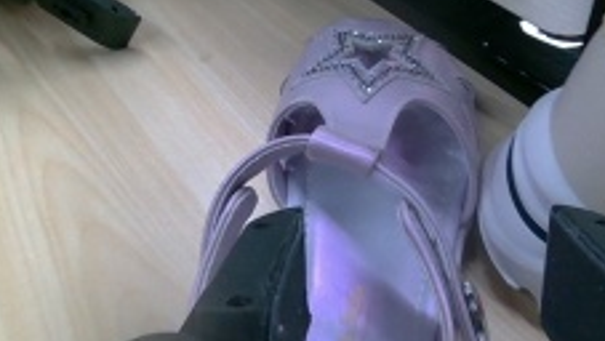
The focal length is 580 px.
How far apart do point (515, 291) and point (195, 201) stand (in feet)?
0.389

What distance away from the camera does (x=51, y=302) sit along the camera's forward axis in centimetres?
19.9

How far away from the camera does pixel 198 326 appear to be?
2.77 inches

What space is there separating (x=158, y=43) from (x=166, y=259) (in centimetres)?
13.3

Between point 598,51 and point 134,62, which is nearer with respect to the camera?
point 598,51

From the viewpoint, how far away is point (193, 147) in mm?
241

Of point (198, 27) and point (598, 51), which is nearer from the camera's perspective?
point (598, 51)

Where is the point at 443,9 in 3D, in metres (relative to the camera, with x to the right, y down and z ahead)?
(0.063, -0.071, 0.258)

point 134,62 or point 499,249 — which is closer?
point 499,249

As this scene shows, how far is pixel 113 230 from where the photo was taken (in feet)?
0.712

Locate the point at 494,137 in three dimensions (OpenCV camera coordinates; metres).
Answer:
(0.074, -0.013, 0.216)

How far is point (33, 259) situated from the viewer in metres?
0.214

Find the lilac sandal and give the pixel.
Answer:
(371, 230)

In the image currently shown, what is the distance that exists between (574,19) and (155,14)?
0.678 ft

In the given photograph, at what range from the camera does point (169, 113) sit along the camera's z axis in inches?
10.17

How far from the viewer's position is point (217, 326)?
7.0cm

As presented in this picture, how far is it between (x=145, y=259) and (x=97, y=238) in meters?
0.023

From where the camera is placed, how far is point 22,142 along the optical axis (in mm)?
260
